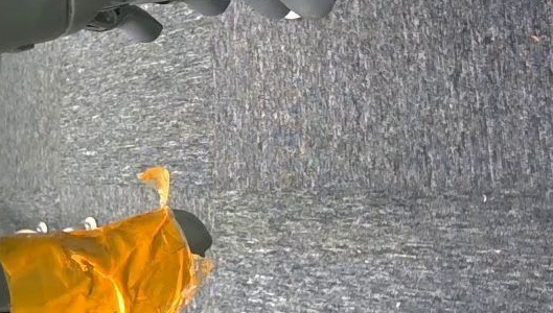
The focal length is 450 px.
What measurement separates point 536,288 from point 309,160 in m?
0.296

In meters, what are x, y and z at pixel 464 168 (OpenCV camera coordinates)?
(0.213, 0.012, 0.553)

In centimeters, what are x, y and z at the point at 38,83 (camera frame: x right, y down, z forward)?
(-62.1, -18.8, 109.2)

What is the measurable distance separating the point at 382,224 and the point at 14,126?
1042 mm

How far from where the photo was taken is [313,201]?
0.661 m

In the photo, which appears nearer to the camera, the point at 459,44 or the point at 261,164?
the point at 459,44

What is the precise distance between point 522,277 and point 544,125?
0.533ft

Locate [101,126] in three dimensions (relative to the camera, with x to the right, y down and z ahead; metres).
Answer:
(-0.381, -0.064, 0.942)

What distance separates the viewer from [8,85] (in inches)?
46.67

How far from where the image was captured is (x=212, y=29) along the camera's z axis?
75.8cm

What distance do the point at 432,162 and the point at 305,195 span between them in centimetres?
17.9

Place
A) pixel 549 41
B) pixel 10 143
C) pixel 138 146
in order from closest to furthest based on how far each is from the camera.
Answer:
pixel 549 41, pixel 138 146, pixel 10 143

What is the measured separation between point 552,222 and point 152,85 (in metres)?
0.657

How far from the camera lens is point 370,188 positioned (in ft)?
2.015

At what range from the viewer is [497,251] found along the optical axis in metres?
0.538

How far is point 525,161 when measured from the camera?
52.2 cm

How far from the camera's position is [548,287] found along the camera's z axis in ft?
1.685

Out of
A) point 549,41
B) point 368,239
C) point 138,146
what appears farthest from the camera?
point 138,146

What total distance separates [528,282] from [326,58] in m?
0.353

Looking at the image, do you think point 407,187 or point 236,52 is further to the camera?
point 236,52

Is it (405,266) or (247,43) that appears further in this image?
(247,43)

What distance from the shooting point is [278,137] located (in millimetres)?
690

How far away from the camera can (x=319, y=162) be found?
65.4 centimetres
